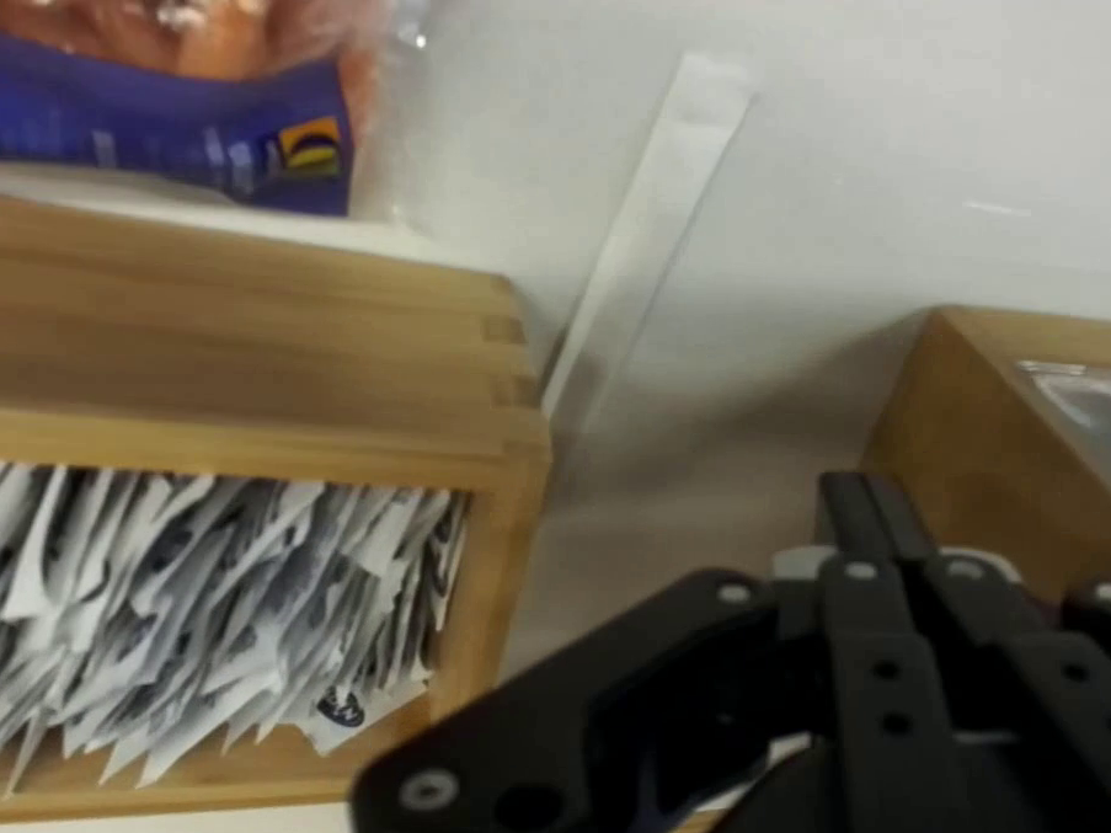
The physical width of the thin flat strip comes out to 0.015 meters.
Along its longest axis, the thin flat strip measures 0.089 meters.
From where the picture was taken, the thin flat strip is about 0.193 meters away.
